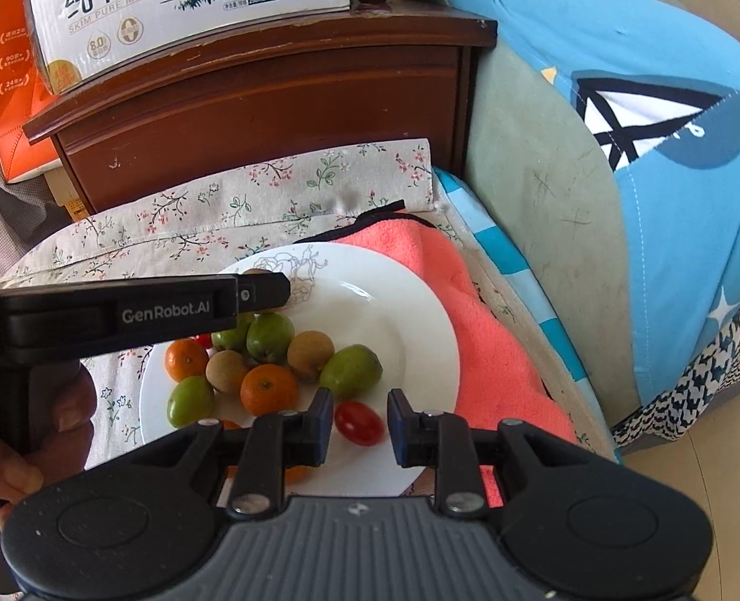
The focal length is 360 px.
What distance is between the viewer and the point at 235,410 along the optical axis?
19.9 cm

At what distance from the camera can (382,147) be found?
13.48 inches

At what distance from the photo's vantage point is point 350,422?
0.166m

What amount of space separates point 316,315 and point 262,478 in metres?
0.180

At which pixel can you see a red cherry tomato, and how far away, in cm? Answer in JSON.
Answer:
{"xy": [359, 422], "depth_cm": 16.6}

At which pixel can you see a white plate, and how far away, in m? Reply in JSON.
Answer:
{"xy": [411, 325], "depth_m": 0.218}

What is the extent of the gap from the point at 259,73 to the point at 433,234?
0.214 metres

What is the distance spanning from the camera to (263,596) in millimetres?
34

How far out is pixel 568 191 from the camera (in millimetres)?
224

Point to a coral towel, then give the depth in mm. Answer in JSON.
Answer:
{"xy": [479, 325], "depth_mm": 216}

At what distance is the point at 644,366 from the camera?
174 millimetres

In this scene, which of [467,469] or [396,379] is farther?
[396,379]

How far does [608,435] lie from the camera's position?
0.624ft

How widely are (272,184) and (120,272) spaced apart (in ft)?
0.580

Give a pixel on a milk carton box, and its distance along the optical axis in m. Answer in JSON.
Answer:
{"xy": [182, 22], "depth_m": 0.244}

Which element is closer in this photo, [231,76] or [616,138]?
[616,138]

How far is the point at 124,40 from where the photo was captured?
23.5 centimetres

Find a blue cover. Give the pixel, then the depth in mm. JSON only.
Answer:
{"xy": [655, 178], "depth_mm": 138}

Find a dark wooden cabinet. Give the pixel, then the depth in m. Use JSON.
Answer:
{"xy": [275, 110], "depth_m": 0.306}

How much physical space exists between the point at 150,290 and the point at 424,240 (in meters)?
0.200

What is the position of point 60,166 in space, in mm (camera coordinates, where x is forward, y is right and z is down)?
(363, -453, -205)

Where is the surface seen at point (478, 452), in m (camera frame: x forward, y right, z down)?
(0.088, 0.029, 0.040)

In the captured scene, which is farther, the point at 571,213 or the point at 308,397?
the point at 571,213
